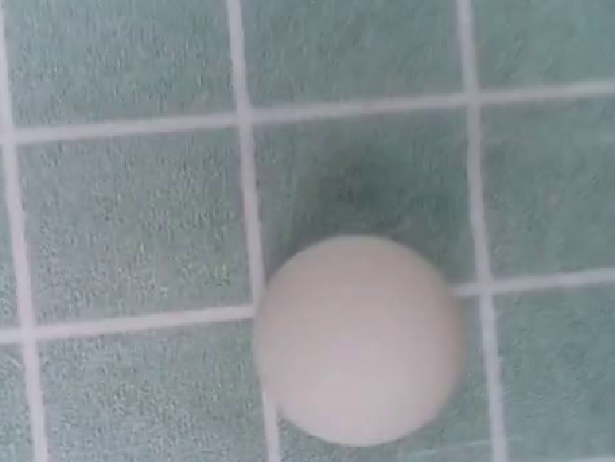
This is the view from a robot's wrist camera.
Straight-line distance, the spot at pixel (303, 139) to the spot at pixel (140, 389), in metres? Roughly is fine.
Roughly 0.06 m in a straight line.
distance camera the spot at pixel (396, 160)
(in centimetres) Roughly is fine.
I'd estimate 25 cm.
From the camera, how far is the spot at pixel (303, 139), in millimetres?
The depth is 251 mm.
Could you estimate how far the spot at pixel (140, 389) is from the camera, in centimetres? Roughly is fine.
24 cm from the camera.
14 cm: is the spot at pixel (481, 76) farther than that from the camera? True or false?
true
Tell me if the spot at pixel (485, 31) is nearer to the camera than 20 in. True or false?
true
